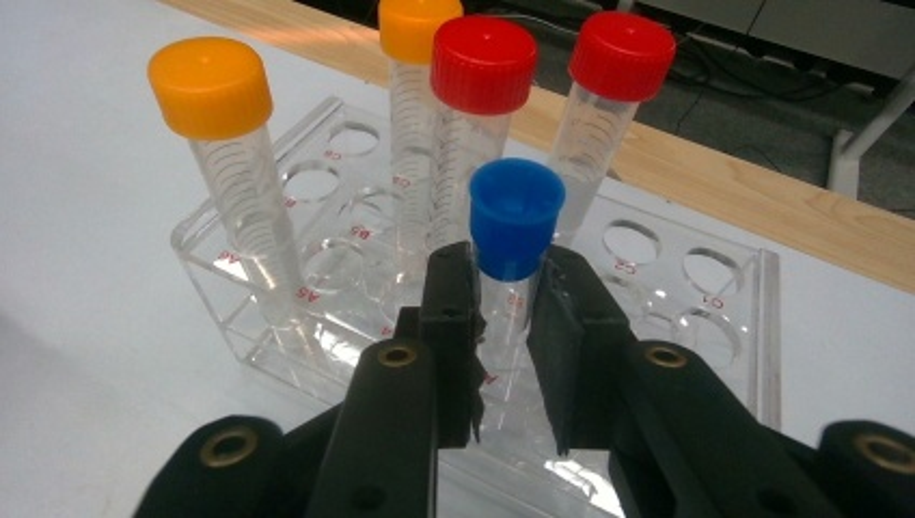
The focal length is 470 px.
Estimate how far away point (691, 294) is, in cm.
12.9
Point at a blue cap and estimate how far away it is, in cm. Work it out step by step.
Pixel: (516, 188)
Opposite edges: (517, 158), (517, 279)
Apparent span = 279 - 158 = 121 px
True span ≈ 1.9 cm
Depth = focal length * true span / apparent span = 470 * 1.9 / 121 = 7.4 cm
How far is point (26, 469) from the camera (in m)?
0.151
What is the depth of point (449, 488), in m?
0.158
